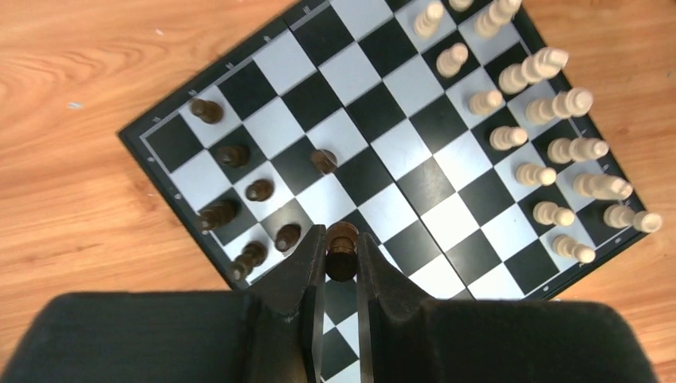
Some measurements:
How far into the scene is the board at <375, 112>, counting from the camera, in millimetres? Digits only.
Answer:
239
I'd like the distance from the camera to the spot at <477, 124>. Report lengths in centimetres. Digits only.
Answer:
24.1
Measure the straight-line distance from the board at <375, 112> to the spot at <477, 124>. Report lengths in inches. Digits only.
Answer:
2.9
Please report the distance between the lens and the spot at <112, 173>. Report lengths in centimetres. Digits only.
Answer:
25.6
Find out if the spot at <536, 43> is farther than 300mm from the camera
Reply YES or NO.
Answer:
NO
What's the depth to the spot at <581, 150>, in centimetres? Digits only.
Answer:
21.1
